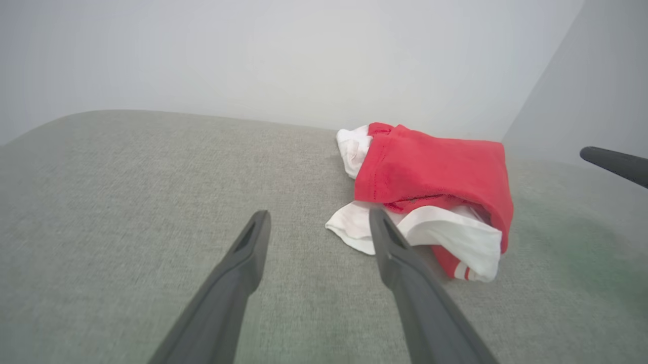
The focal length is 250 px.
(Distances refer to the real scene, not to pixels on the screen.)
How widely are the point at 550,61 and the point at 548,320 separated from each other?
663 millimetres

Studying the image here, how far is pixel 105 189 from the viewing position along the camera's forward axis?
215 millimetres

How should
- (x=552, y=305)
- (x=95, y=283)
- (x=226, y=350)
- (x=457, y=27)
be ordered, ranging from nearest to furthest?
(x=226, y=350), (x=95, y=283), (x=552, y=305), (x=457, y=27)

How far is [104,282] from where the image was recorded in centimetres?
15.3

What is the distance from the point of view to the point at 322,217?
0.22m

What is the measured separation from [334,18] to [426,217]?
484mm

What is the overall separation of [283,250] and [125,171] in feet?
0.60

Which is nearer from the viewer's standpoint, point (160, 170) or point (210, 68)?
point (160, 170)

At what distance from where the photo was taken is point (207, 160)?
0.27 metres

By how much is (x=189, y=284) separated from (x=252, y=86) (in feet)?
1.63

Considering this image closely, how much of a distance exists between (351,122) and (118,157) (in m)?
0.48

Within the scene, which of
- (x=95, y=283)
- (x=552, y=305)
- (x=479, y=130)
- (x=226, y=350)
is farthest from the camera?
(x=479, y=130)

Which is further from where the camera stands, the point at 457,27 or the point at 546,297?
the point at 457,27

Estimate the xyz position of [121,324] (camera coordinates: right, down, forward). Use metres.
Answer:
(-0.116, 0.076, 0.137)

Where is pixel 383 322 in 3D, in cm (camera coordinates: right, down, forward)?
(3.9, 8.5, 16.1)

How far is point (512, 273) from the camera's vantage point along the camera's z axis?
0.20 metres

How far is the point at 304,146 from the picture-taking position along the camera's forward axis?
0.33 meters

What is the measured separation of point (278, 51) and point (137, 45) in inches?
11.08

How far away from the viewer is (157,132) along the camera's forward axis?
31.0 cm

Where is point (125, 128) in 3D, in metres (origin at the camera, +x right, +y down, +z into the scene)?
(-0.258, -0.085, 0.315)

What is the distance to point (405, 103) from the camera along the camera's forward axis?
59.8cm

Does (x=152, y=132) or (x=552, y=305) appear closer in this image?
(x=552, y=305)

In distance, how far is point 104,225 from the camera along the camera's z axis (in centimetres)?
18.5
